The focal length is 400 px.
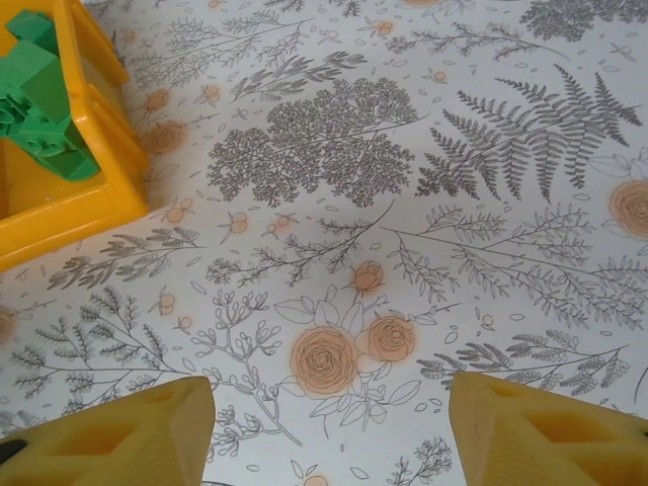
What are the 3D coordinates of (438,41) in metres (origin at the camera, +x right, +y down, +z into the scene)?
(0.087, -0.156, 0.303)

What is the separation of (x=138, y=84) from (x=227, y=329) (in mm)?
221

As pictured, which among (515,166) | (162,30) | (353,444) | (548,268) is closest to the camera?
(353,444)

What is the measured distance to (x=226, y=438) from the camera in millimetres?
221

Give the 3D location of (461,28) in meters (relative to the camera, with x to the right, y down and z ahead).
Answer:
(0.105, -0.167, 0.305)

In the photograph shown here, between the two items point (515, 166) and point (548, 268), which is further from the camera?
point (515, 166)

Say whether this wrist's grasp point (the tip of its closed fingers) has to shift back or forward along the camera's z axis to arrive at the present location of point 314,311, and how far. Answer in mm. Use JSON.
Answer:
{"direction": "forward", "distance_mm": 148}

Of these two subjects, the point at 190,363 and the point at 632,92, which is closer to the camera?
the point at 190,363

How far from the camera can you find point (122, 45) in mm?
340

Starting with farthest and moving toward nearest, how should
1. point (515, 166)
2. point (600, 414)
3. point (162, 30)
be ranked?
point (162, 30)
point (515, 166)
point (600, 414)

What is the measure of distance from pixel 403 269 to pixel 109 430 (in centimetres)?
19.4

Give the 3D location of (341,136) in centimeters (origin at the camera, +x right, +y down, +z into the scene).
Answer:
(1.1, -7.6, 28.3)

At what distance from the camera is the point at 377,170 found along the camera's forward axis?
27.0 cm

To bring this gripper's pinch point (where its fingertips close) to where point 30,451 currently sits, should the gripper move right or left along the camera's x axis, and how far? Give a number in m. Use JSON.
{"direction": "left", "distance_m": 0.047}

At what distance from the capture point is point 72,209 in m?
0.237

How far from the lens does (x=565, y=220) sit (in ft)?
0.799

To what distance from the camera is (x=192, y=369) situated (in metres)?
0.237

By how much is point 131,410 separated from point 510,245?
8.95 inches

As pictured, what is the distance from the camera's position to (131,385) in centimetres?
23.7

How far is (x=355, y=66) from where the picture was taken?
30.3 cm

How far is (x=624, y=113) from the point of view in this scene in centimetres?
26.4

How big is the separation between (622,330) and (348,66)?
25.2 centimetres

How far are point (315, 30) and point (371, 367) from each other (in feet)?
0.866

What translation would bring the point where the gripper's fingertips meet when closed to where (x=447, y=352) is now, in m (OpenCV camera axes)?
(0.067, 0.027, 0.131)

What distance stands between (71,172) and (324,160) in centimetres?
18.4

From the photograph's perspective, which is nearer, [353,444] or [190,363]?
[353,444]

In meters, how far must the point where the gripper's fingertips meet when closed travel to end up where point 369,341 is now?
0.142
